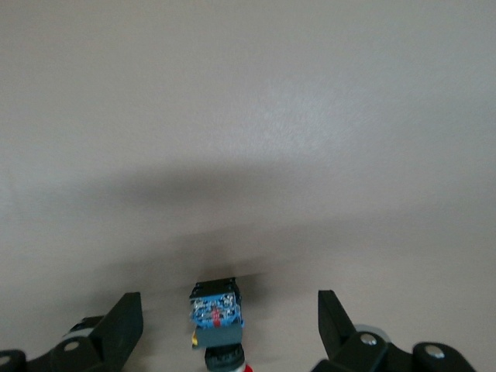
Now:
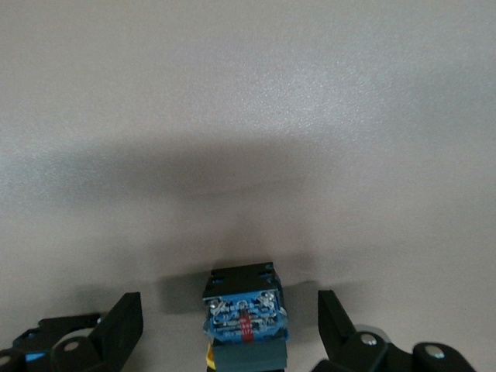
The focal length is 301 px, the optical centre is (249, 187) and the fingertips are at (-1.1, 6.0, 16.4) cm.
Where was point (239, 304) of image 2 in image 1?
[211, 302]
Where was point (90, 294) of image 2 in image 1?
[115, 298]
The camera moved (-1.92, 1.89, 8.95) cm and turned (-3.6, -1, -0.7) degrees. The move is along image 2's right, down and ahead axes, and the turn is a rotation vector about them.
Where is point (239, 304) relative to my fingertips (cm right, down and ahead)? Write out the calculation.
In image 1: (211, 302)
Lens distortion: small, but the shift is too small to rely on once the turn is undone
Estimated depth ≈ 12.8 cm
Right of the camera = (x − centre x) × depth ÷ focal length = (239 − 249) × 12.8 ÷ 301 = -0.4 cm
Down from the camera = (y − centre y) × depth ÷ focal length = (304 − 187) × 12.8 ÷ 301 = 5.0 cm
Offset = (right, down, depth) − fingertips = (-0.4, 5.0, 12.8) − (-1.1, 6.0, 16.4) = (0.7, -1.0, -3.6) cm
Would closing now pinch that exact spot? maybe
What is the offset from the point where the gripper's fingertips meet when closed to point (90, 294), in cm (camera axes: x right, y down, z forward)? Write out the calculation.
In image 1: (115, 298)
Lens distortion: small
Without the rotation = (115, 298) rotated by (3.6, 1, 0.7) degrees = (123, 275)
Disparity in x = 123 − 90 = 33 px
Pixels from centre = 123 − 249 = -126 px
Depth = (focal length × move right − pixels from centre × move ahead) ÷ disparity = (301 × (-1.92) − (-126) × 8.95) ÷ 33 = (-577.92 − (-1127.7)) ÷ 33 = 549.78 ÷ 33 = 16.7 cm
Right of the camera ≈ -9.0 cm
Down from the camera ≈ 6.0 cm
Offset = (right, down, depth) − fingertips = (-9.0, 6.0, 16.7) − (-1.1, 6.0, 16.4) = (-7.9, 0.0, 0.3) cm
Would closing now pinch that exact spot? no
